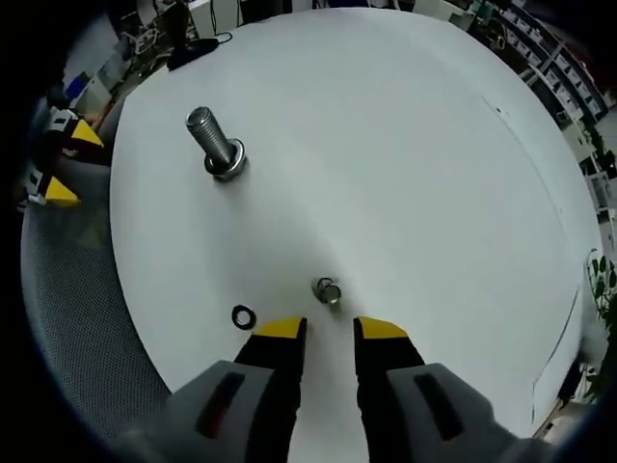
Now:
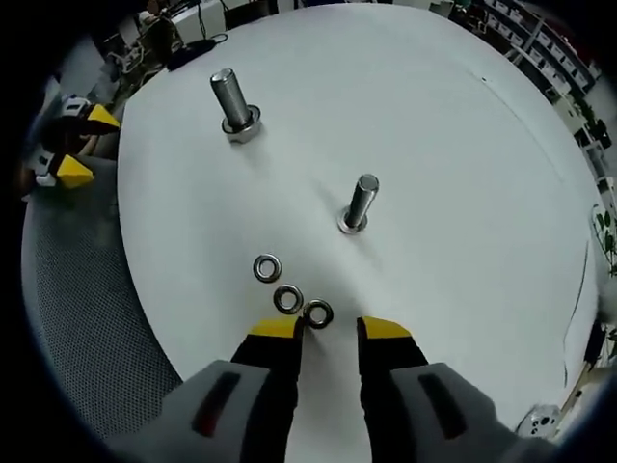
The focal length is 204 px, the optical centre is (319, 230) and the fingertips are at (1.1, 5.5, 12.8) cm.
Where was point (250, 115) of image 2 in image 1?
[233, 153]
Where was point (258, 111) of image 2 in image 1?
[242, 146]
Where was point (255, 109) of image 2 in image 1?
[239, 144]
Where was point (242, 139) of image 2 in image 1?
[226, 177]
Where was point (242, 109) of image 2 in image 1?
[224, 148]
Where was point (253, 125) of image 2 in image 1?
[236, 165]
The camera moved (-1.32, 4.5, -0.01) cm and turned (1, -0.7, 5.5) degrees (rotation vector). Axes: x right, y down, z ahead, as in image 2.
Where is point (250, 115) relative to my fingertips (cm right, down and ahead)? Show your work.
Match in image 1: (233, 153)
Lens distortion: too large to triangulate
Depth ≈ 14.6 cm
Right of the camera ≈ -5.9 cm
Down from the camera ≈ -9.8 cm
From the fingertips = (right, down, depth) - fingertips = (-5.9, -9.8, 14.6) - (1.1, 5.5, 12.8) = (-7.0, -15.3, 1.8) cm
Between the fingers? no
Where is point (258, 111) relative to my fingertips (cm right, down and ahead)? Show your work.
Match in image 1: (242, 146)
Lens distortion: too large to triangulate
Depth ≈ 15.0 cm
Right of the camera ≈ -5.3 cm
Down from the camera ≈ -10.4 cm
From the fingertips = (right, down, depth) - fingertips = (-5.3, -10.4, 15.0) - (1.1, 5.5, 12.8) = (-6.4, -15.9, 2.2) cm
Between the fingers? no
